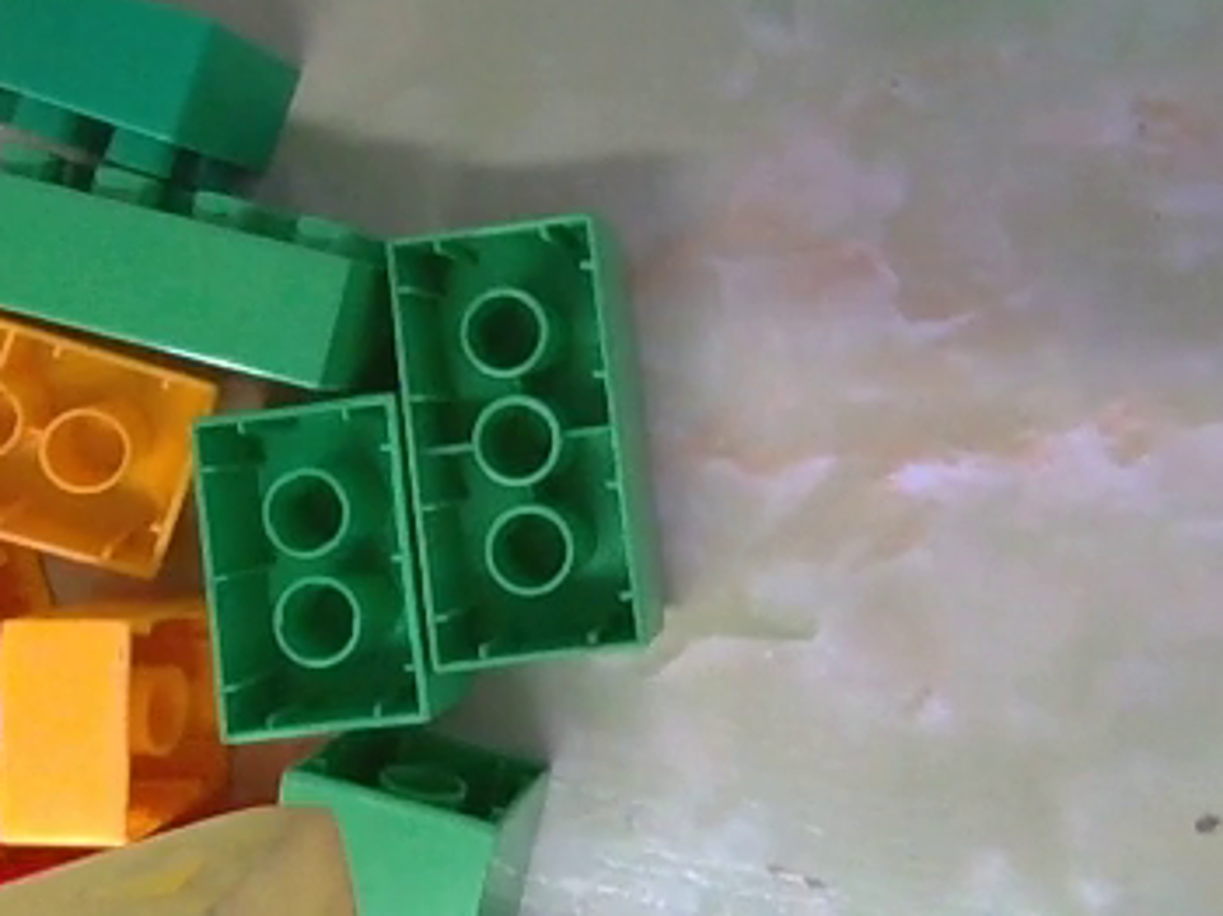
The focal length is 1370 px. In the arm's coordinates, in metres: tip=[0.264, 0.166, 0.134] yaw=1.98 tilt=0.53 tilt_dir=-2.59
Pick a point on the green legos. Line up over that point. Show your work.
Green legos: pixel (473, 494)
Spot straight below the gripper: (884, 629)
Error right in the picture ≈ -0.060 m
Error up in the picture ≈ 0.023 m
Picture right, in the arm's axes = (cos(yaw), sin(yaw)) = (cos(1.98), sin(1.98)) = (-0.398, 0.917)
Picture up, in the arm's axes = (-sin(yaw), cos(yaw)) = (-0.917, -0.398)
Move = error right × picture right + error up × picture up = -0.060 × (-0.398, 0.917) + 0.023 × (-0.917, -0.398) = (0.003, -0.064) m
Target = tip + move = (0.264, 0.166) + (0.003, -0.064) = (0.267, 0.102) m
Distance to move = √(0.003² + (-0.064)²) = 0.064 m
Lined up before the move (within 0.02 m)? 0.064 ≥ 0.02, so no
